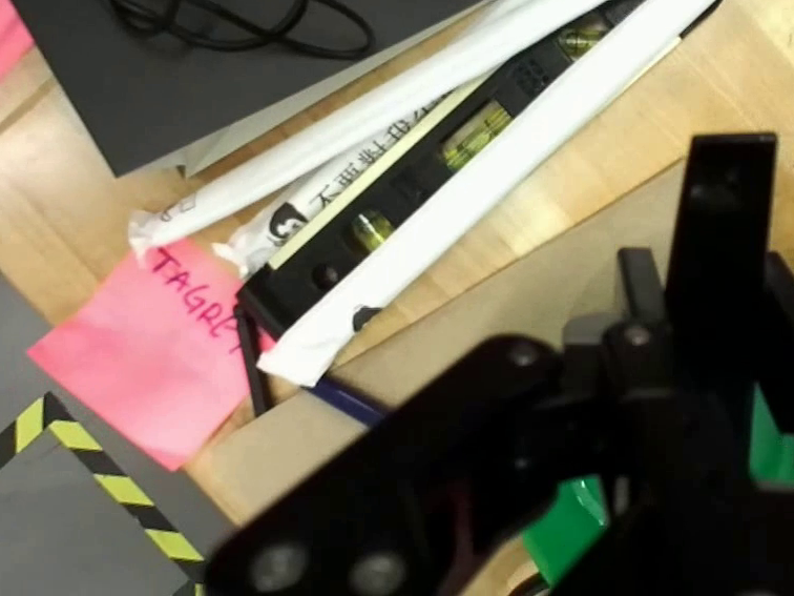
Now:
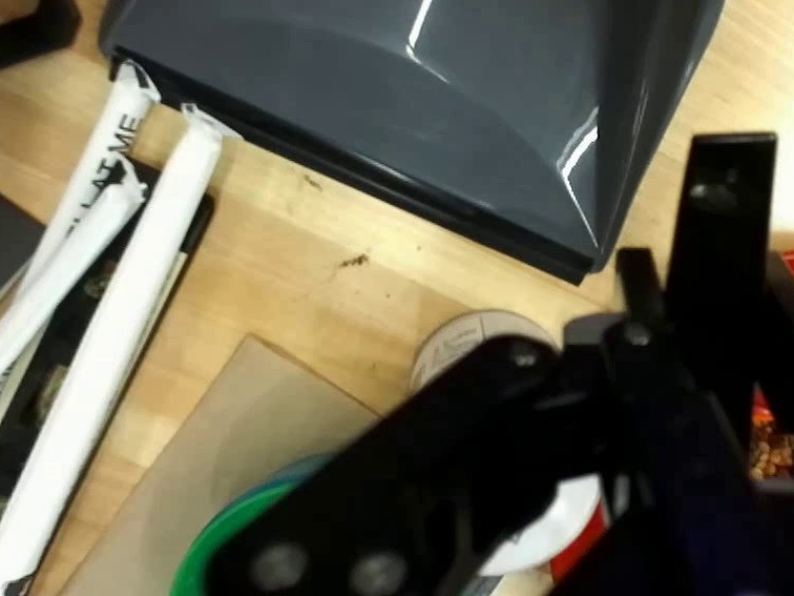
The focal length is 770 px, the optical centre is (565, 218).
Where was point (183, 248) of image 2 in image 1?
[681, 35]
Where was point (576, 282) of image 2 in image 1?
out of view
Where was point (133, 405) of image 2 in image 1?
[536, 183]
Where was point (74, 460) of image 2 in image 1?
[483, 210]
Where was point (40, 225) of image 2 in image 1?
out of view
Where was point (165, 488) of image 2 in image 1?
[528, 285]
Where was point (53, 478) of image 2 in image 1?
[458, 218]
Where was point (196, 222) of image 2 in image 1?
[706, 12]
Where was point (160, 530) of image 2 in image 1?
[503, 327]
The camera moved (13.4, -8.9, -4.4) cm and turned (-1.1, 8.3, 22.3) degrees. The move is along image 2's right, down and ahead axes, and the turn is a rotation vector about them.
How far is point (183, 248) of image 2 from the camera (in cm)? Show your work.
In image 1: (681, 35)
Lens distortion: small
With the camera's turn undone = (681, 35) rotated by (1.1, -8.3, -22.3) degrees = (491, 12)
Shift in x = 491 - 183 = 308 px
Pixels from centre = 491 - 565 = -74 px
Depth = (focal length × move right - pixels from centre × move ahead) / shift = (770 × 13.4 - (-74) × (-4.4)) / 308 = (10318 - 325.6) / 308 = 9992.4 / 308 = 32.4 cm
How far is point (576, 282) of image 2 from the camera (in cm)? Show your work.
In image 1: out of view, so can't triangulate
Depth ≈ 36.4 cm
